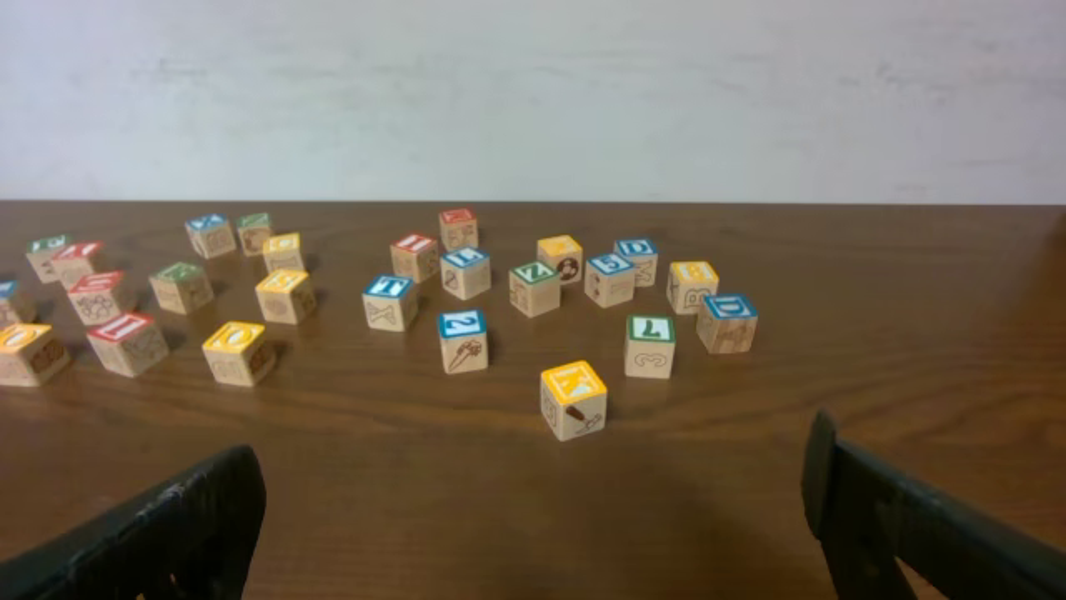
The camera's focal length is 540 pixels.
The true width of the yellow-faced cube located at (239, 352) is 1.4 in.
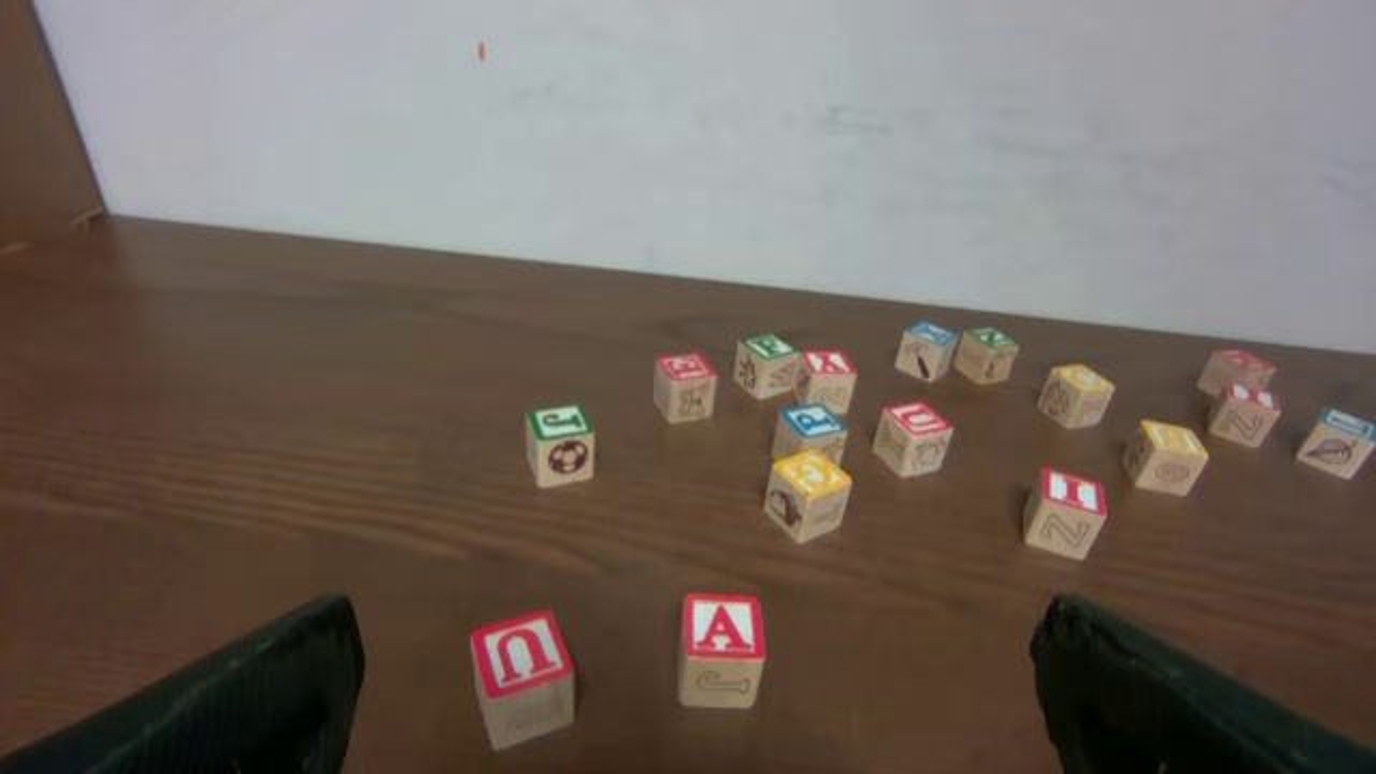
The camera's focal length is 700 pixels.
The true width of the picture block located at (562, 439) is 1.3 in.
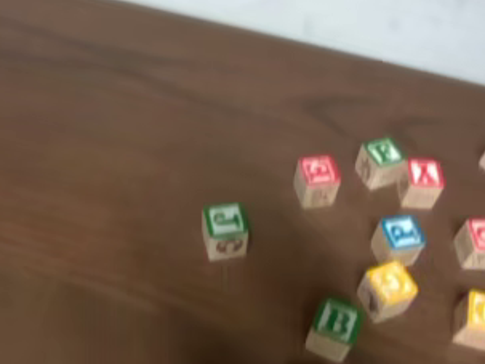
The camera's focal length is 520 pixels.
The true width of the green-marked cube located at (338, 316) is 1.2 in.
